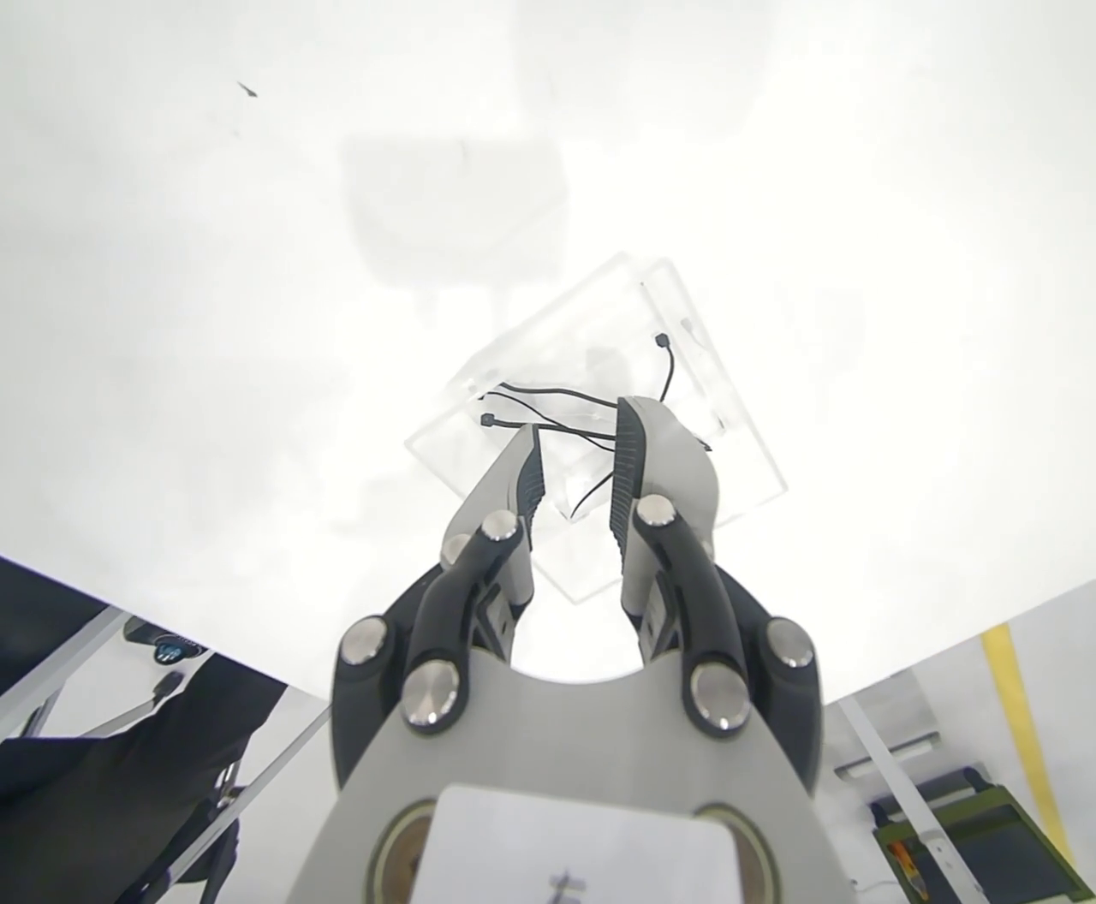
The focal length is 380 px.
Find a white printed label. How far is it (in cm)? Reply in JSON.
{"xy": [492, 846], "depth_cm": 4.2}
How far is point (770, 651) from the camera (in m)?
0.065
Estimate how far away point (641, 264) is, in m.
0.135
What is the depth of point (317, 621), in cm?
20.2
